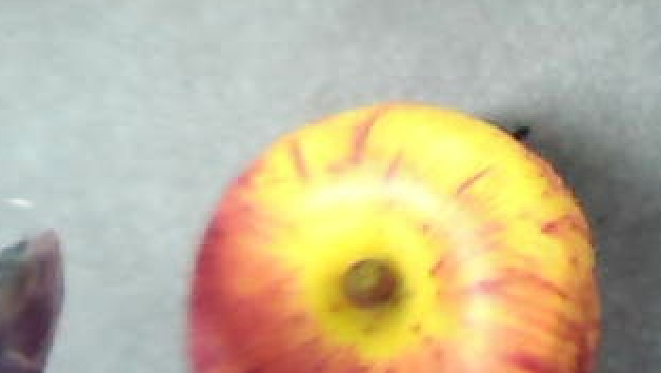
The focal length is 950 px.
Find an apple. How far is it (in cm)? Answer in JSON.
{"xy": [398, 308], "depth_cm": 14.0}
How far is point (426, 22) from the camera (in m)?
0.216
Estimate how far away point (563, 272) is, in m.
0.142
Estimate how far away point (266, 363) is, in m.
0.141
